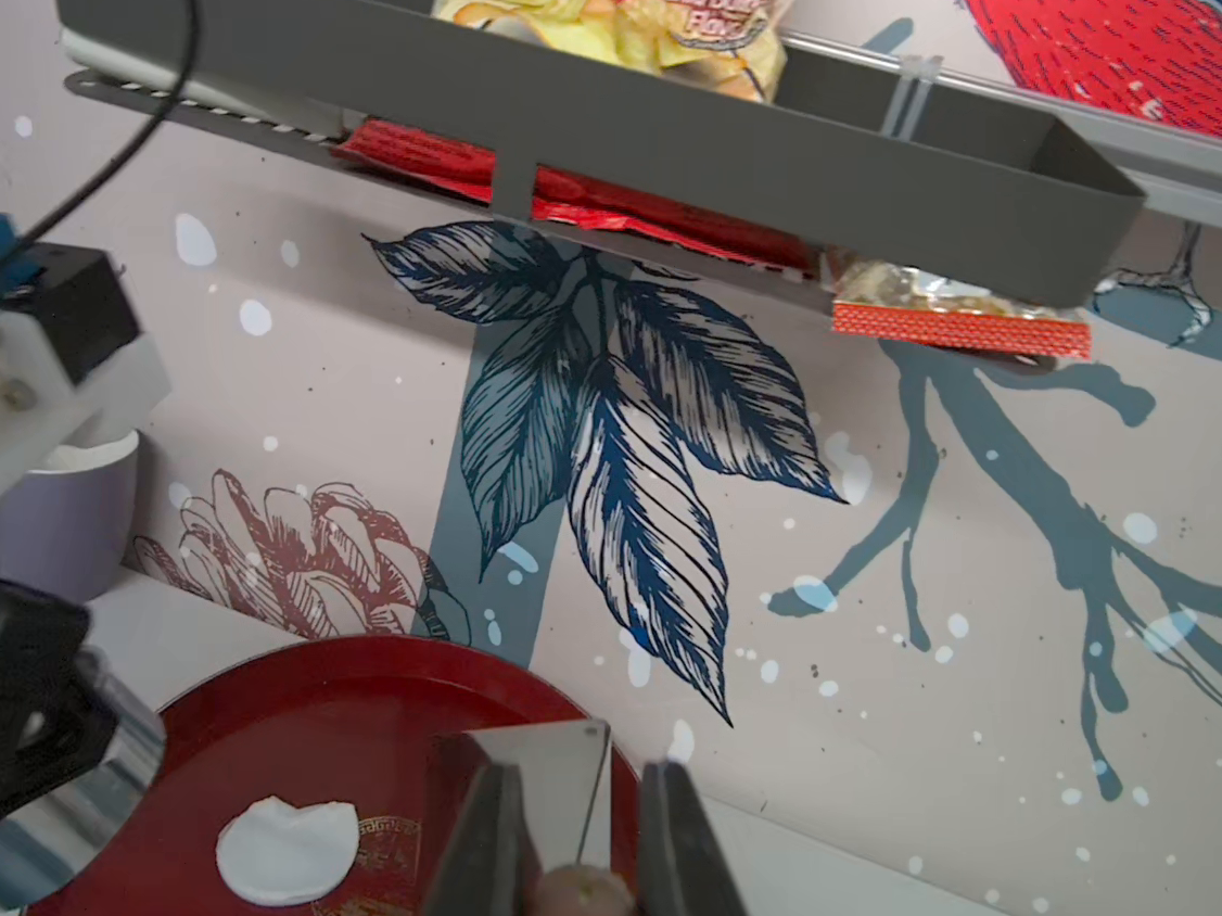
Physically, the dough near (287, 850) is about 6.8 cm in length.
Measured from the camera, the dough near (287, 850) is 37.1 cm away.
